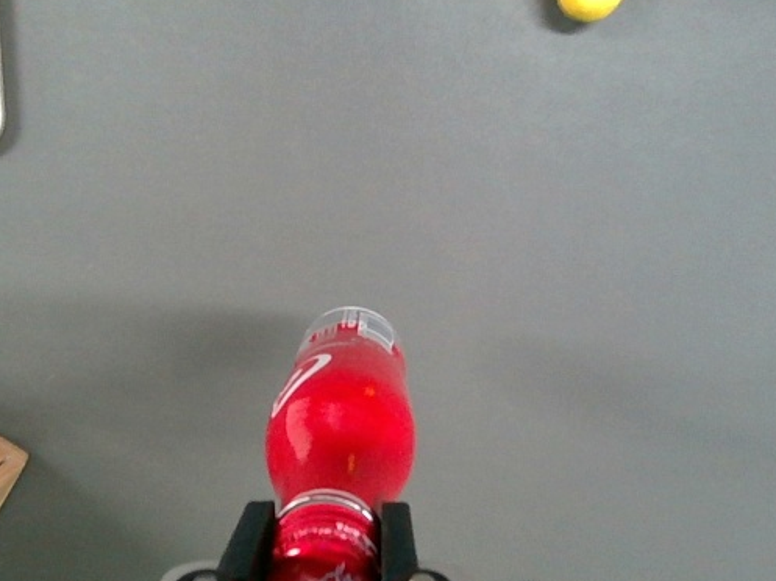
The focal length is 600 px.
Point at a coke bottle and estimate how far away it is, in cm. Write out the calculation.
Position in the image: (341, 431)
Opposite edges: (269, 472), (409, 472)
Apparent size = 409 - 269 = 140 px
Actual size ≈ 4.3 cm
Distance from the camera = focal length * actual size / apparent size = 600 * 4.3 / 140 = 18.4 cm
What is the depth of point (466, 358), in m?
0.53
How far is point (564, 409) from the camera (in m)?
0.54
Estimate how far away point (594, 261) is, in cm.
50.1
